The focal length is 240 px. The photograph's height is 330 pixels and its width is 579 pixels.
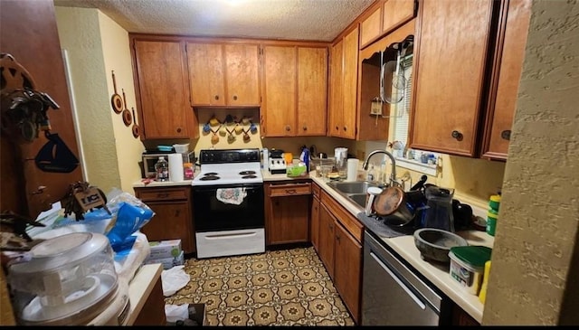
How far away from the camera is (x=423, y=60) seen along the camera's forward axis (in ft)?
4.45

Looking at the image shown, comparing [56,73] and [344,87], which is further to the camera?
[344,87]

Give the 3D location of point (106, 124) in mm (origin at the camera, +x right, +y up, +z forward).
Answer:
(-1560, 347, 2068)

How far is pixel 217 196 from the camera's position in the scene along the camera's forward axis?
2.47 meters

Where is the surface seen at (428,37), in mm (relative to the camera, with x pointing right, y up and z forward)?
(755, 693, 1320)

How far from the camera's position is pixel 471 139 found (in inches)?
43.9

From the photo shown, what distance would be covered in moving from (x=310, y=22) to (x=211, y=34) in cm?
106

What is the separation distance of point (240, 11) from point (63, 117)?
1.73m

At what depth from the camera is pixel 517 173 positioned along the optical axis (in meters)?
0.55

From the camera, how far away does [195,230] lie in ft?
8.39

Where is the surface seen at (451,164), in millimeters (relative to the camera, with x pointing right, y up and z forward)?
(1087, 6, 1626)

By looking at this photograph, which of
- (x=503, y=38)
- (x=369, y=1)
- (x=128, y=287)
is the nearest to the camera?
(x=128, y=287)

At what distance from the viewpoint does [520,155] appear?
543 mm

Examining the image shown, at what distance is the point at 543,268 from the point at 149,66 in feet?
10.1

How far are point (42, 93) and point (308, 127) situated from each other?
97.2 inches

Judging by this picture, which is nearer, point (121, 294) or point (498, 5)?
point (121, 294)

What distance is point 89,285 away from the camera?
2.24ft

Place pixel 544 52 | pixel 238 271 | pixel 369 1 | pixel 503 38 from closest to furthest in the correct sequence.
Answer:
pixel 544 52
pixel 503 38
pixel 369 1
pixel 238 271

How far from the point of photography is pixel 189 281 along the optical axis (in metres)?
2.27

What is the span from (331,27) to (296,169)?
1456mm

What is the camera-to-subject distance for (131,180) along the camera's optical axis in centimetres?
235

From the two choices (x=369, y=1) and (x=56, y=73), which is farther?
(x=369, y=1)

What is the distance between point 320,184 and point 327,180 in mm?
102
